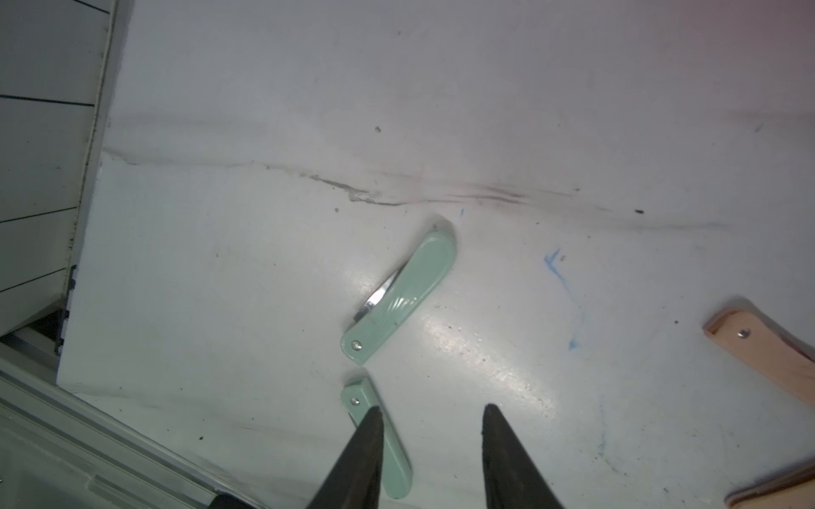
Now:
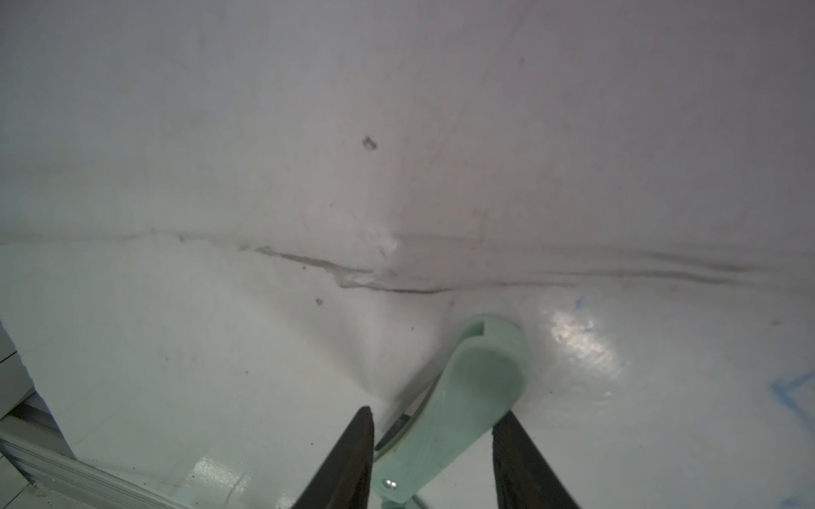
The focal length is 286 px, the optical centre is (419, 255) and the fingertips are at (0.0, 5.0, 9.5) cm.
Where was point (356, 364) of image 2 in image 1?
[348, 253]
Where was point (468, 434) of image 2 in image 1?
[420, 295]
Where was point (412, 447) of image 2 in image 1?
[382, 307]
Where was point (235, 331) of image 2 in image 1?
[278, 230]
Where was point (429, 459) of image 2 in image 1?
[390, 317]
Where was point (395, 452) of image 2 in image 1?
[369, 314]
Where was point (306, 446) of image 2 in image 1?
[290, 336]
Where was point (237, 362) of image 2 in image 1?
[270, 255]
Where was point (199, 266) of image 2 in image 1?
[271, 185]
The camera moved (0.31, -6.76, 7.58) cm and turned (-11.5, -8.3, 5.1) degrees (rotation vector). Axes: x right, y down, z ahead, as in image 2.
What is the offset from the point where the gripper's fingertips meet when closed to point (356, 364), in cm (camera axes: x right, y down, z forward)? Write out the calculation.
Match in image 1: (348, 253)
Lens distortion: small
Corrected for the turn = (348, 253) rotated by (11.5, 8.3, -5.1) degrees = (387, 200)
Shift in y = 200 - 364 = -164 px
Pixels from centre = 200 - 255 = -55 px
Depth = (focal length * move down - pixels from centre * move ahead) / shift = (286 * (-6.76) - (-55) * 7.58) / (-164) = (-1933.36 - (-416.9)) / (-164) = -1516.46 / (-164) = 9.2 cm
Right of the camera: about -2.0 cm
Down from the camera: about 3.3 cm
From the fingertips = (right, down, depth) - fingertips = (-2.0, 3.3, 9.2) - (0.0, 5.0, 9.5) = (-2.0, -1.7, -0.3) cm
If I closed now, would that point be between the fingertips? maybe
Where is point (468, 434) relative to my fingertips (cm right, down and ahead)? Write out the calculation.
Match in image 1: (420, 295)
Lens distortion: small
Corrected for the turn = (420, 295) rotated by (11.5, 8.3, -5.1) degrees = (463, 235)
Shift in y = 235 - 434 = -199 px
Pixels from centre = 235 - 255 = -20 px
Depth = (focal length * move down - pixels from centre * move ahead) / shift = (286 * (-6.76) - (-20) * 7.58) / (-199) = (-1933.36 - (-151.6)) / (-199) = -1781.76 / (-199) = 9.0 cm
Right of the camera: about 1.5 cm
Down from the camera: about 5.3 cm
From the fingertips = (right, down, depth) - fingertips = (1.5, 5.3, 9.0) - (0.0, 5.0, 9.5) = (1.5, 0.3, -0.5) cm
If I closed now, would that point be between the fingertips? yes
